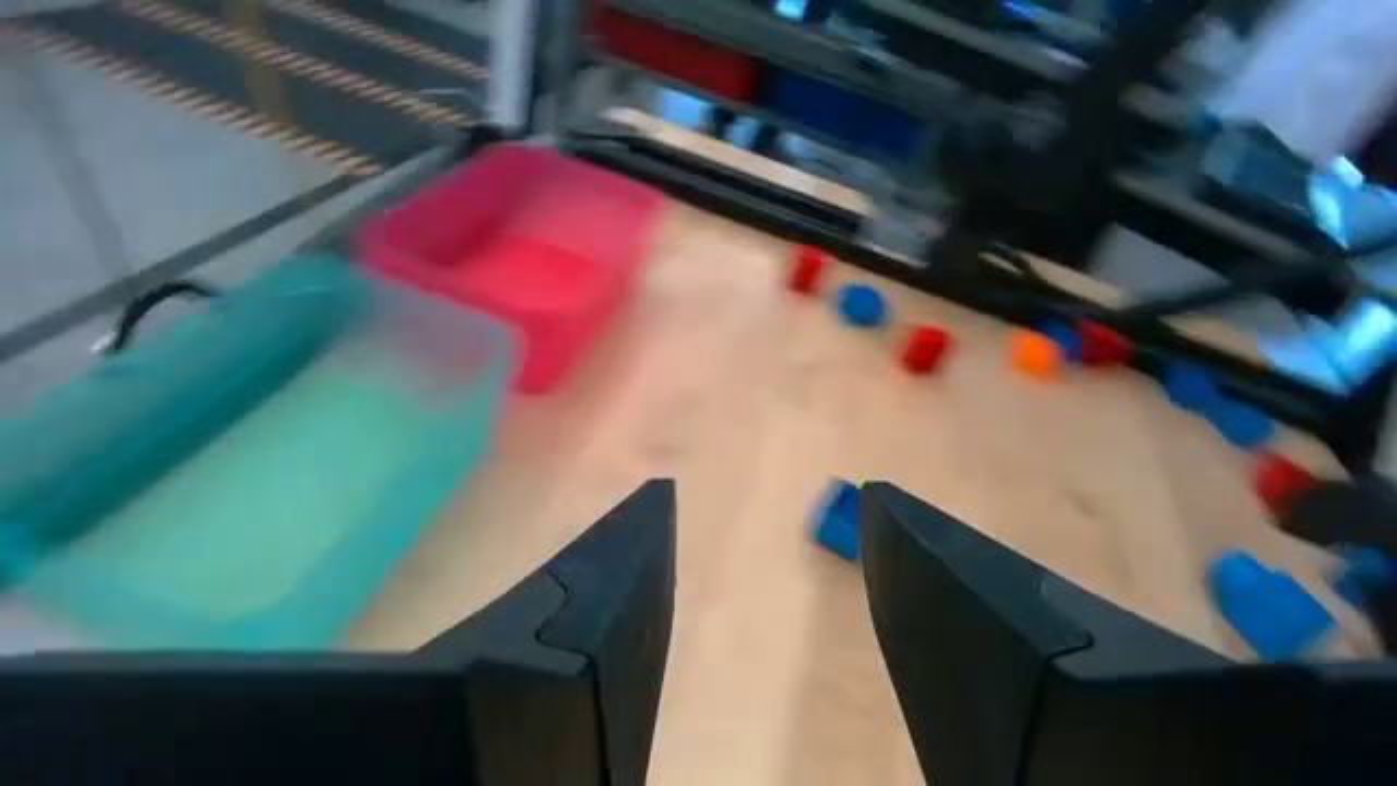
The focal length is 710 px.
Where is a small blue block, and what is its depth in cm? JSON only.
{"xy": [841, 520], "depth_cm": 36.8}
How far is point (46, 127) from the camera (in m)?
1.884
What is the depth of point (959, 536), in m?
0.084
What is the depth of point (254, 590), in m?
0.285
